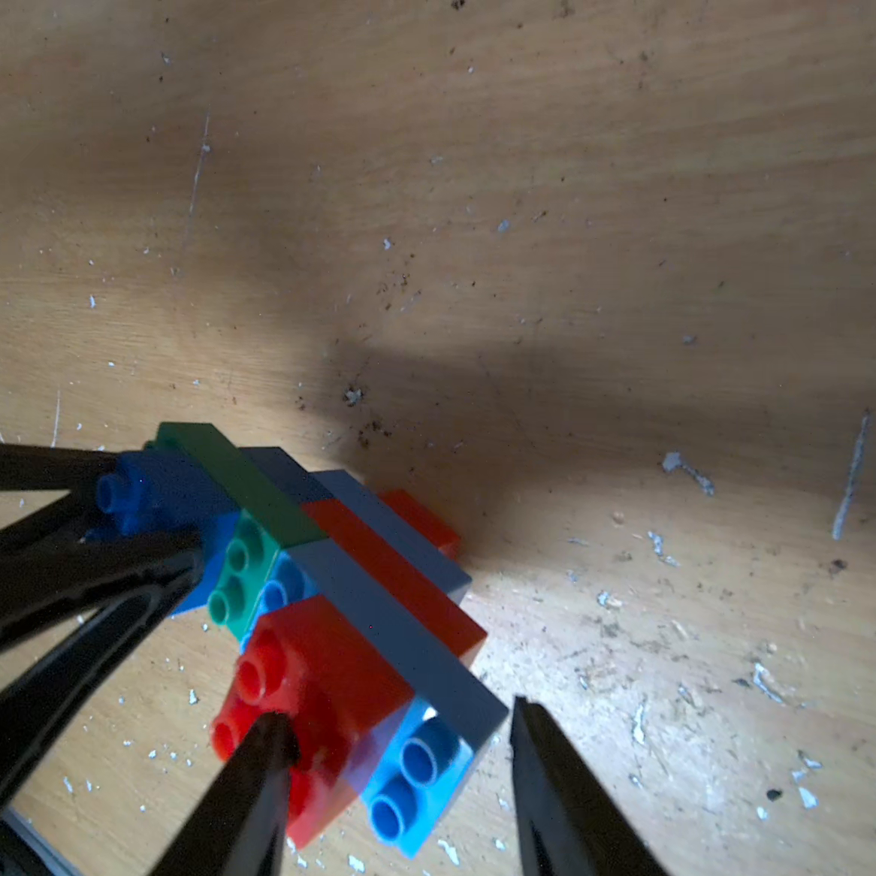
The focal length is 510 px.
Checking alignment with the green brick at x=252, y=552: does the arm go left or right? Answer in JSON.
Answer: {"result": "left"}
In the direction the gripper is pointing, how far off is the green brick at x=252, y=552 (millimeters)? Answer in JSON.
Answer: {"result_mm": 39}
